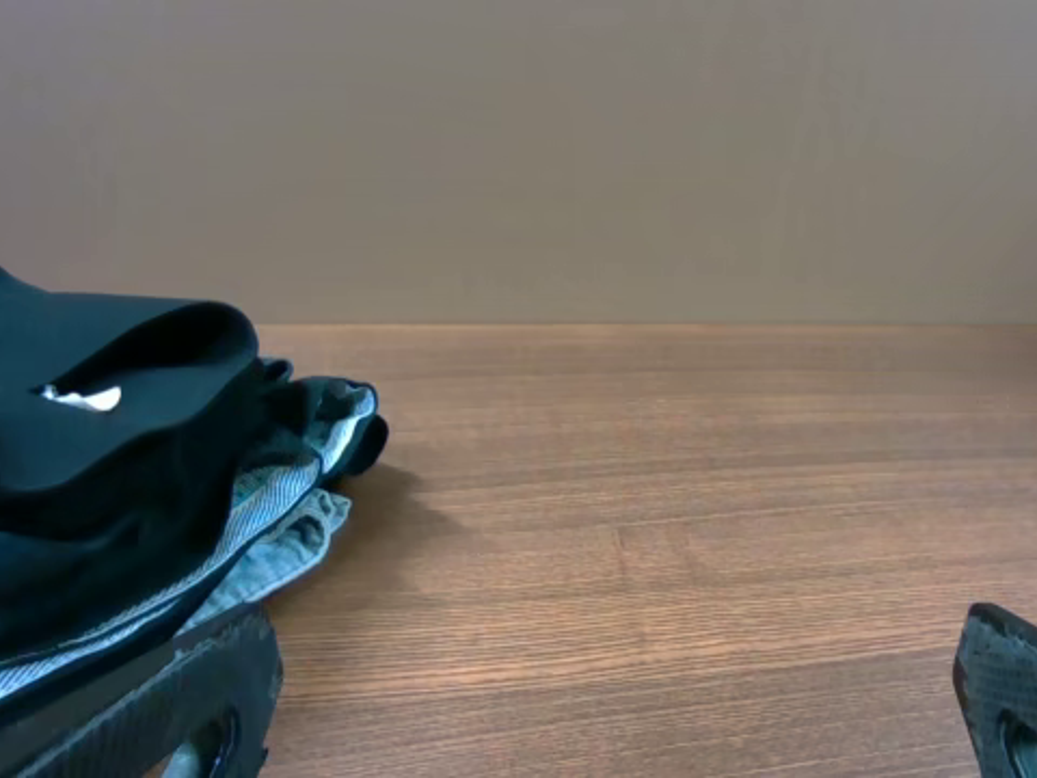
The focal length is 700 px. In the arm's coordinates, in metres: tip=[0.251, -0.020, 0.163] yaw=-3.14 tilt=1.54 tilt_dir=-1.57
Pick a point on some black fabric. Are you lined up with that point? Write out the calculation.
Black fabric: at (76, 493)
Where the gripper would land if it went straight down: below the image
Offset right in the image ≈ -0.163 m
Offset up in the image ≈ 0.104 m
Image right, in the arm's axes = (cos(yaw), sin(yaw)) = (cos(-3.14), sin(-3.14)) = (-1.000, -0.002)
Image up, in the arm's axes = (-sin(yaw), cos(yaw)) = (0.002, -1.000)
Move = offset right · image right + offset up · image up = -0.163 · (-1.000, -0.002) + 0.104 · (0.002, -1.000) = (0.163, -0.104) m
Goal = tip + move = (0.251, -0.020) + (0.163, -0.104) = (0.414, -0.124) m
Length of the move = √(0.163² + (-0.104)²) = 0.193 m
Lined up (within 0.02 m)? 0.193 ≥ 0.02, so no
